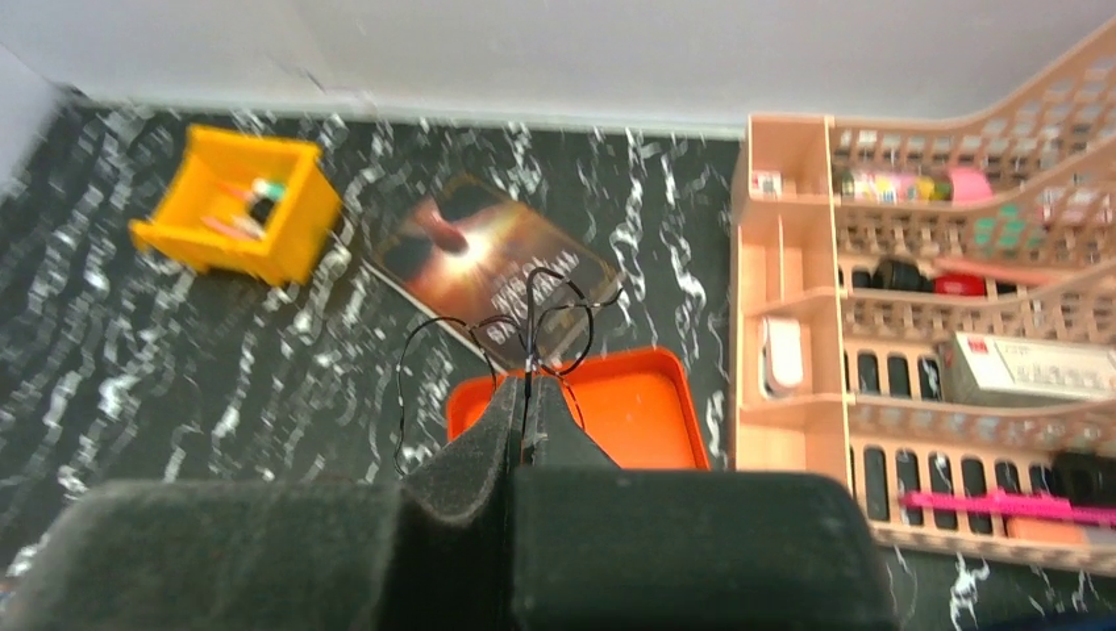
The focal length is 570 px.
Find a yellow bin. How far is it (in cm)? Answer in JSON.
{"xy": [230, 158], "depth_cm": 57.3}
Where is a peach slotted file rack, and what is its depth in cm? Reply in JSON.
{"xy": [811, 237], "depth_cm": 46.7}
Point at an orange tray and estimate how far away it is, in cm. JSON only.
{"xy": [629, 387], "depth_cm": 48.4}
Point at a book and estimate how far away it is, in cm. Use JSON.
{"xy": [458, 255], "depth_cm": 54.4}
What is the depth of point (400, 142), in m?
0.625
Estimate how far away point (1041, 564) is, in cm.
39.9
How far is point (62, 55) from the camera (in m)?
0.668
